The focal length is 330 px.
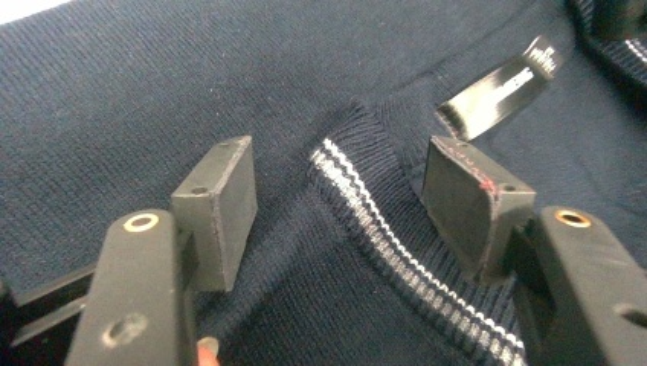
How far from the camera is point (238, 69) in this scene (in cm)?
11.6

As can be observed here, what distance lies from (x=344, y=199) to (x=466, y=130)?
7.5 centimetres

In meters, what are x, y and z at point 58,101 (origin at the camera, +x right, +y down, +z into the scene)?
(-0.082, -0.025, 0.101)

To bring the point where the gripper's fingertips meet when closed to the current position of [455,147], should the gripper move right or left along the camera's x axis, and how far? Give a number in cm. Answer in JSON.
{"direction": "right", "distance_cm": 3.4}

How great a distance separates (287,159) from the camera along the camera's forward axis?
116 mm

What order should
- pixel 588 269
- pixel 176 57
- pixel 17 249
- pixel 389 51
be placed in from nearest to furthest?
pixel 588 269 → pixel 17 249 → pixel 176 57 → pixel 389 51

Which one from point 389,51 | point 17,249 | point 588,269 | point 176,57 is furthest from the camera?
point 389,51

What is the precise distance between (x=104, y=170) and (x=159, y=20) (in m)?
0.06

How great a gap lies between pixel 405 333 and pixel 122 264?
0.287 feet

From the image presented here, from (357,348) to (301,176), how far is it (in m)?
0.06

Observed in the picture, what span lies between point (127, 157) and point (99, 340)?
0.07 meters

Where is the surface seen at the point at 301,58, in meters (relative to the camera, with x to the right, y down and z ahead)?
(-0.008, -0.047, 0.125)

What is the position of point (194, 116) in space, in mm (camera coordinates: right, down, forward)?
(-43, -22, 109)

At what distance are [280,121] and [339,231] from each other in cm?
4.4

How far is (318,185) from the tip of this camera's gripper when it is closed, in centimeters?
1.1

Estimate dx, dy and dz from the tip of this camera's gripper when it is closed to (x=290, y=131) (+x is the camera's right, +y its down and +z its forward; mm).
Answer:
(-16, -14, 10)

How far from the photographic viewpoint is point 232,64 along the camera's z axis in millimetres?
116

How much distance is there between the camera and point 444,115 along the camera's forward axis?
0.15m

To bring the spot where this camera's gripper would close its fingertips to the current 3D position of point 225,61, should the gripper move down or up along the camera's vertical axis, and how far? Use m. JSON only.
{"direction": "up", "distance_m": 0.038}

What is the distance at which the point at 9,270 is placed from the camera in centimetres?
9.2

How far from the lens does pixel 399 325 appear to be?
0.359 ft

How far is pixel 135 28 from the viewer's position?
11.1 centimetres

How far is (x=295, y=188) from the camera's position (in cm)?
11.6

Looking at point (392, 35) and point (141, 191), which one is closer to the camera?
point (141, 191)

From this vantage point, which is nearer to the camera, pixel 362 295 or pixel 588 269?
pixel 588 269

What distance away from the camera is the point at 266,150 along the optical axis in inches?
4.51

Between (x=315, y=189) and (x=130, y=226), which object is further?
(x=315, y=189)
